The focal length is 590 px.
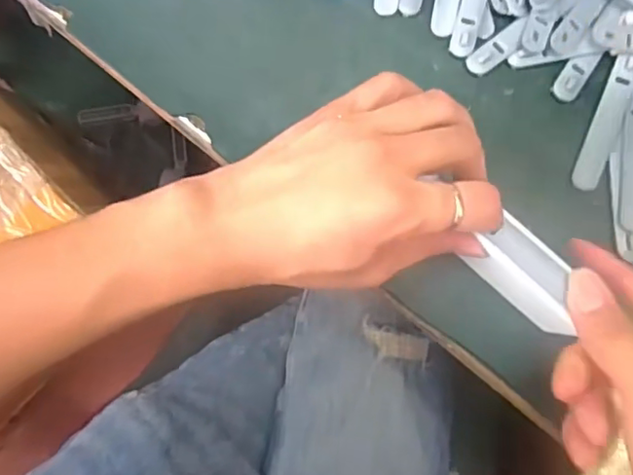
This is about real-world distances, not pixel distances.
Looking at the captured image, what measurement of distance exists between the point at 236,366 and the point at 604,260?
29.3cm

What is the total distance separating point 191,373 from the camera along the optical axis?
506 millimetres

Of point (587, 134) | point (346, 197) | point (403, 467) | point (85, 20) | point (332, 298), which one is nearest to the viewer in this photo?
point (346, 197)

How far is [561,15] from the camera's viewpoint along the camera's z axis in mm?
379

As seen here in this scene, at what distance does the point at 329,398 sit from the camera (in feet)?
1.515

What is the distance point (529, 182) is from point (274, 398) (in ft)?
0.848

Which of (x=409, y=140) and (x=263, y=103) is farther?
(x=263, y=103)

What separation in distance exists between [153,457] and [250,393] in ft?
0.306

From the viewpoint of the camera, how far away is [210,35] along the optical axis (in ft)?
1.200

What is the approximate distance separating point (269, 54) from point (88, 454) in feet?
1.053

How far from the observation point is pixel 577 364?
314mm

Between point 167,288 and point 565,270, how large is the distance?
0.659 ft

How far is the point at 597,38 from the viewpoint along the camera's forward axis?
37.7 centimetres

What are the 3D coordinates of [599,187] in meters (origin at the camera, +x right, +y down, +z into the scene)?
(0.169, -0.032, 0.381)

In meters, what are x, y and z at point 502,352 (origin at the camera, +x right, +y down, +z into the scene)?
(0.106, 0.065, 0.371)

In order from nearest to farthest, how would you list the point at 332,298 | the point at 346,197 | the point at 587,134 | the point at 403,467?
1. the point at 346,197
2. the point at 587,134
3. the point at 403,467
4. the point at 332,298

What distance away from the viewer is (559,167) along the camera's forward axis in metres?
0.388

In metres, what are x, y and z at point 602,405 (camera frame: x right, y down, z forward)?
(0.134, 0.078, 0.312)

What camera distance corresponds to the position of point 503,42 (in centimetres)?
37.6

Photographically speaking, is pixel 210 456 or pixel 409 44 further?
pixel 210 456

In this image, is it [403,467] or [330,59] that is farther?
[403,467]

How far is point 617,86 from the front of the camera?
1.256 feet

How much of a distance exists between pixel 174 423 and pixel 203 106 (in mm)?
240
